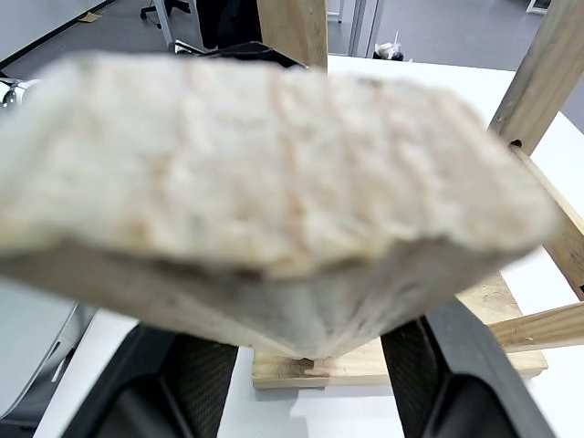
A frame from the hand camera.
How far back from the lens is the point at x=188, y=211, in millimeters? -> 32mm.
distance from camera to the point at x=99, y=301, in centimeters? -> 3.7cm.
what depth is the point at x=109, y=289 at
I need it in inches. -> 1.3in.
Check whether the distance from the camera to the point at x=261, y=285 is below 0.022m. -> No.
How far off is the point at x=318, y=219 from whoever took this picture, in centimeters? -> 3.4cm.
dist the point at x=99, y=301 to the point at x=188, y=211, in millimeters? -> 18mm.
